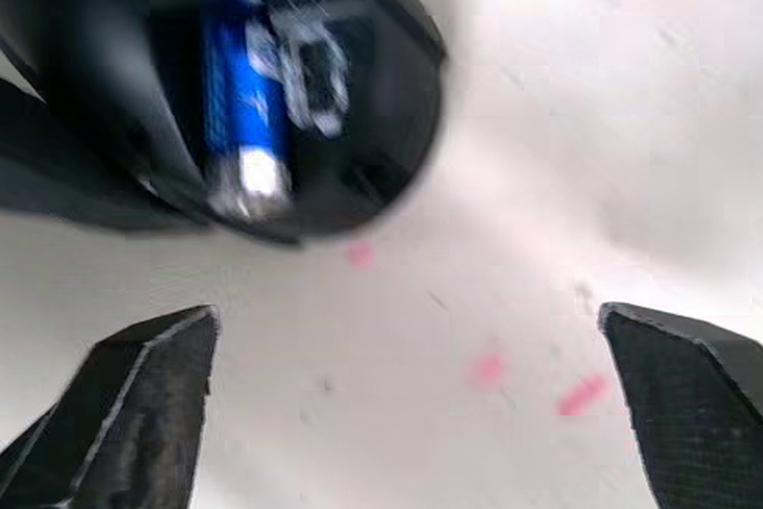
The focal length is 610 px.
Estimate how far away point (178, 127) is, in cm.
11.0
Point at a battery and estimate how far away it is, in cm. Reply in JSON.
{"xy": [247, 122], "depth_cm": 11.0}
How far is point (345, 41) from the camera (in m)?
0.107
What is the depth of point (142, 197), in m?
0.122
